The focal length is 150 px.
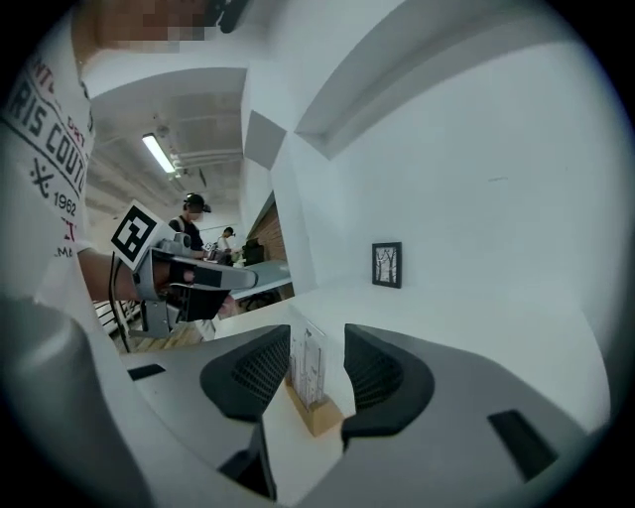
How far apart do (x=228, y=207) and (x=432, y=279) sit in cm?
490.4

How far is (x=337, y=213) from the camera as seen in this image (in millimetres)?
677

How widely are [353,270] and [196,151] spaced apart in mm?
3172

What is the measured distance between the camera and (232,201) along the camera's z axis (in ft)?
13.391

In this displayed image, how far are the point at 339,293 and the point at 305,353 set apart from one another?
39.9 centimetres

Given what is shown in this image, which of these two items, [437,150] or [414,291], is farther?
[414,291]

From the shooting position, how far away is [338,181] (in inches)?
25.70

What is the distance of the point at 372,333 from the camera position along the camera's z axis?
0.253 feet

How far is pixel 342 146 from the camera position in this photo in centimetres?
57.0

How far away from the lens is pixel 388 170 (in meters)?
0.430

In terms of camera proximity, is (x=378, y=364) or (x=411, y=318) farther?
(x=411, y=318)

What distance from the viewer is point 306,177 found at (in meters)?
0.609

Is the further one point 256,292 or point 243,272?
point 256,292

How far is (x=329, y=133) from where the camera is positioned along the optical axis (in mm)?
611

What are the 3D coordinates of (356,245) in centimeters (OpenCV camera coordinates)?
(17.9, -2.8, 64.9)

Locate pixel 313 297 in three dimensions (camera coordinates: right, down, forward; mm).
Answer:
(-11, 168, 544)

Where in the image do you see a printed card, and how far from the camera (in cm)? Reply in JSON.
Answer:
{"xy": [308, 365], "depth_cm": 14.0}

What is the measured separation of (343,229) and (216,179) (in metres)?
3.933

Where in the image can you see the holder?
(316,409)
